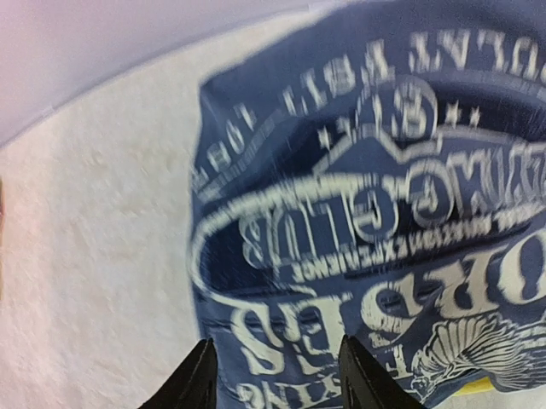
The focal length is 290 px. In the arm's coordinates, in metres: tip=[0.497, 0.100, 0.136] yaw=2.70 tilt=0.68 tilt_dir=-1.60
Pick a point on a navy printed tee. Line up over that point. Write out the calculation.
Navy printed tee: at (370, 170)
Going straight down, the gripper lands at: (295, 335)
Gap right in the image: about 0.035 m
Gap up in the image: about 0.069 m
Image right, in the arm's axes = (cos(yaw), sin(yaw)) = (cos(2.70), sin(2.70)) = (-0.904, 0.427)
Image up, in the arm's axes = (-sin(yaw), cos(yaw)) = (-0.427, -0.904)
Move = gap right * image right + gap up * image up = 0.035 * (-0.904, 0.427) + 0.069 * (-0.427, -0.904) = (-0.061, -0.047) m
Goal = tip + move = (0.497, 0.100) + (-0.061, -0.047) = (0.436, 0.053) m
Distance to move = sqrt((-0.061)^2 + (-0.047)^2) = 0.077 m
Lined up already (within 0.02 m)? 0.077 >= 0.02, so no
